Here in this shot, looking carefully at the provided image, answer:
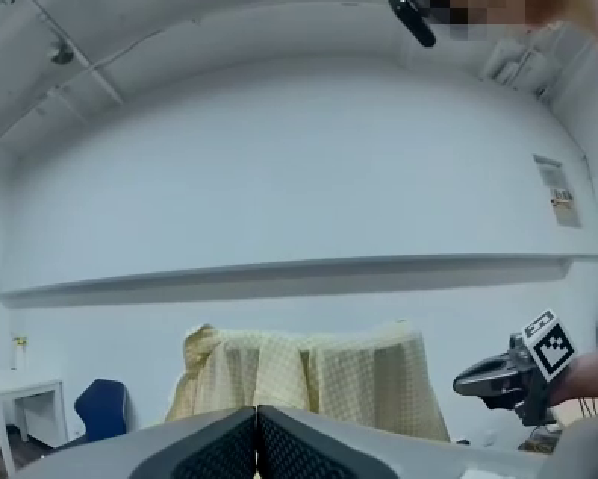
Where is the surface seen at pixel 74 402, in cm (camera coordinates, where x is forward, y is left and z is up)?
(84.7, 152.4, -106.0)

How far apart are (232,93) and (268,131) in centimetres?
49.1

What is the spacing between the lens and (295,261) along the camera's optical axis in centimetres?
112.2

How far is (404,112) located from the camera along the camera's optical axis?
55.92 inches

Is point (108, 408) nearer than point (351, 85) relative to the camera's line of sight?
Yes

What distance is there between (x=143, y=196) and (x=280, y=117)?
999 mm

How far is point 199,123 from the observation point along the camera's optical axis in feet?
4.713

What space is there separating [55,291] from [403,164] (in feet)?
8.791

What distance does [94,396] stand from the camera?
0.908 meters

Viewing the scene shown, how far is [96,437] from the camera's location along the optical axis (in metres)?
0.737

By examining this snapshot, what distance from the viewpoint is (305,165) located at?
1.288m

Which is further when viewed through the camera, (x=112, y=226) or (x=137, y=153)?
(x=137, y=153)

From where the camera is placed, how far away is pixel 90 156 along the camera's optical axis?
1.451m

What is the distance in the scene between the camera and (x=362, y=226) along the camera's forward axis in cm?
117.1

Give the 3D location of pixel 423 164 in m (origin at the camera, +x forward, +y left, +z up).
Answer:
(1.296, -0.715, 0.446)

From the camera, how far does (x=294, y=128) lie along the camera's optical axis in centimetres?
137.8

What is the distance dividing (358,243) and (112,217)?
5.017ft

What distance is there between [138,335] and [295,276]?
1.061 m

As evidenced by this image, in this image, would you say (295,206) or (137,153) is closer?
(295,206)

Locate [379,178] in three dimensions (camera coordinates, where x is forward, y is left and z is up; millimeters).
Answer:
(1260, -435, 338)

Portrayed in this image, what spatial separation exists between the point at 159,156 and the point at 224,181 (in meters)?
0.559
